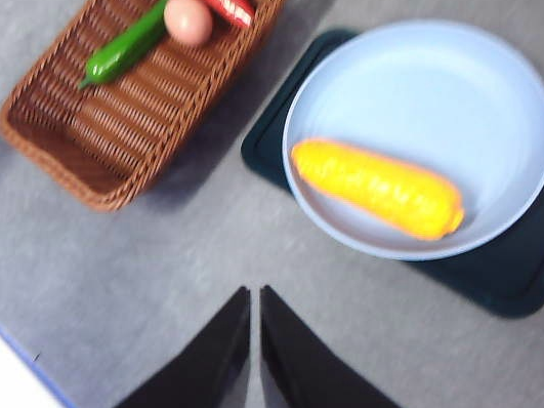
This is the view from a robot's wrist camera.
Suppose two copies of the green pepper at (x=129, y=46) slid sideways at the same speed in opposite directions. Which way, left or right, is the one that exits the photo last going? Format: JSON
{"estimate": "right"}
After swapping the positions of the green pepper at (x=129, y=46) and the corn at (x=410, y=197) in an editor, which side of the corn at (x=410, y=197) is the green pepper at (x=129, y=46) on, right or left? Format: JSON
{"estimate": "right"}
